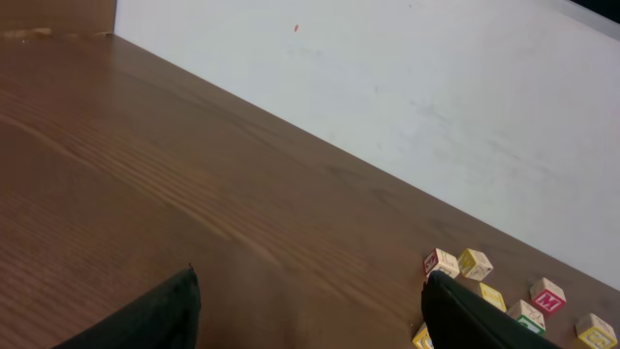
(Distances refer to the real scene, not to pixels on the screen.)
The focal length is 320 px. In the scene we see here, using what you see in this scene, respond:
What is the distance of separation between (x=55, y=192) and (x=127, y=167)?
0.075 metres

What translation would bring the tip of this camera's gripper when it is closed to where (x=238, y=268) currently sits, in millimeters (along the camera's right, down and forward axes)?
(-70, 55, 206)

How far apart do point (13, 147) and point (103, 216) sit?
0.416ft

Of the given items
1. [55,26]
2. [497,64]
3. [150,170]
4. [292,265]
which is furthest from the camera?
[55,26]

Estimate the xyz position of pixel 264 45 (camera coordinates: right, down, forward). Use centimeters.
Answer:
(-8.8, -24.0, 57.9)

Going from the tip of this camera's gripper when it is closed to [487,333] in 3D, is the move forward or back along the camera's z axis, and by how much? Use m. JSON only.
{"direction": "back", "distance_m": 0.032}

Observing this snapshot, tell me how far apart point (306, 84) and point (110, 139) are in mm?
340

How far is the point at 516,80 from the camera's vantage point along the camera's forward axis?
0.507 meters

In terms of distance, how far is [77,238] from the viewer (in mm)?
260

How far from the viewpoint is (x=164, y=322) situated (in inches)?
2.94

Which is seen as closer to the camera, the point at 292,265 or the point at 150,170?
the point at 292,265

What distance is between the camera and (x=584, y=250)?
60.0cm

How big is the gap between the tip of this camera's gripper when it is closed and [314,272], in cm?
24.8

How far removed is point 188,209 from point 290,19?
1.273 feet

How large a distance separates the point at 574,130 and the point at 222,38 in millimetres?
639

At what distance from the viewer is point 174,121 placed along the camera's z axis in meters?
0.468

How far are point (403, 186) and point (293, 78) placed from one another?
0.293 meters

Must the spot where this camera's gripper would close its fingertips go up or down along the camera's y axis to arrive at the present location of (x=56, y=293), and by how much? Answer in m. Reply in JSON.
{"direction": "down", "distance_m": 0.050}

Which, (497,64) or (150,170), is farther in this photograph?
(497,64)

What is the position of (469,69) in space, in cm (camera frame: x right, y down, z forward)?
(25.9, -17.5, 51.6)

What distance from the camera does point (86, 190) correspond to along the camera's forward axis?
304mm

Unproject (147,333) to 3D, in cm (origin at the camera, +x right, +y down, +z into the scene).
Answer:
(-3.6, 3.4, 6.8)

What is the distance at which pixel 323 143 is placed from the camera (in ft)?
2.011

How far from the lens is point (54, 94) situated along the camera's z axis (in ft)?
1.334

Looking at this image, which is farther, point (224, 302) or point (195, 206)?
point (195, 206)

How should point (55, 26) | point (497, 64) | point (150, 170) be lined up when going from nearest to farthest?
point (150, 170), point (497, 64), point (55, 26)

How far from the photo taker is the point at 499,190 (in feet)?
1.930
